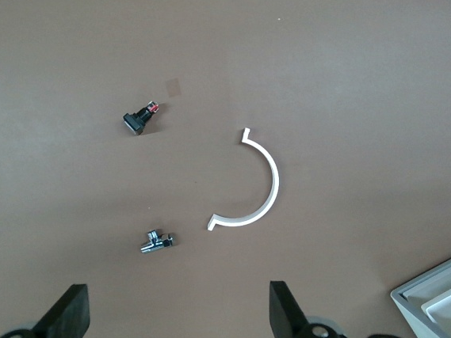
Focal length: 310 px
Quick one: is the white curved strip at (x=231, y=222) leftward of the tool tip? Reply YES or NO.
NO.

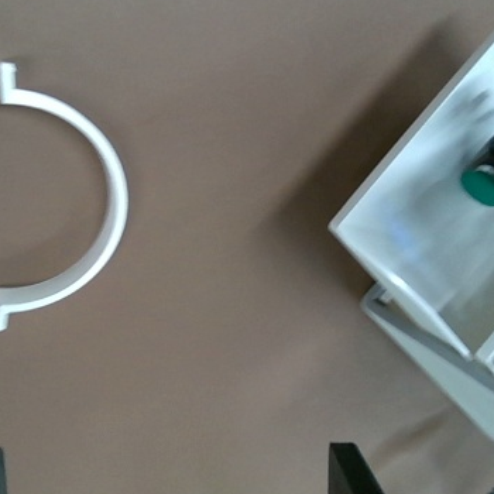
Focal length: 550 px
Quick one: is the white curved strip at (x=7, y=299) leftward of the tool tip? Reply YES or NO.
YES.

